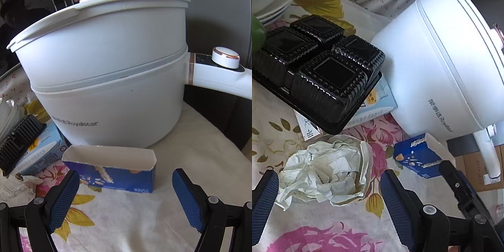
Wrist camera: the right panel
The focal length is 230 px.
The white Royalstar electric pot near 449,65 sits 20.1 cm from the camera.
As the crow flies, the spot at 413,150 to the spot at 308,243 is 16.5 cm.
The depth of the black plastic tray near 318,71 is 14.4 cm.
With the pale blue box near 376,108 set to zero depth, the spot at 413,150 sits at 3.5 cm.
From the lens, the spot at 308,243 is about 15.2 cm away.
